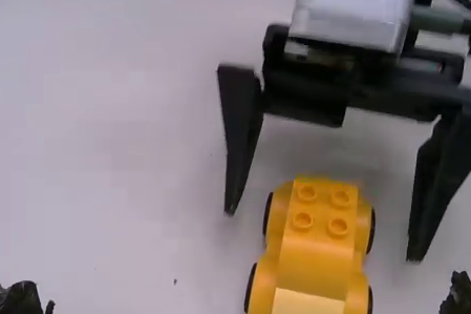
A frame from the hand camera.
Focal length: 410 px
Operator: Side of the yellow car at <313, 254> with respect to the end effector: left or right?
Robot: Right.
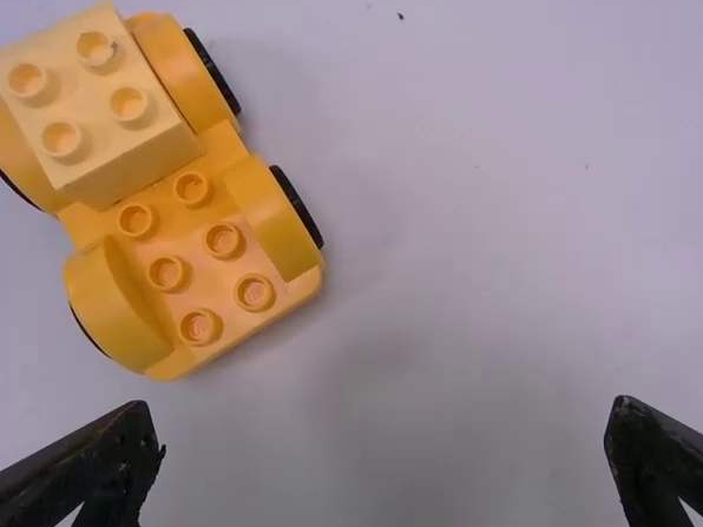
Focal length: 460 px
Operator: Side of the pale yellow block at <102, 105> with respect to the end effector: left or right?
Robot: Left.
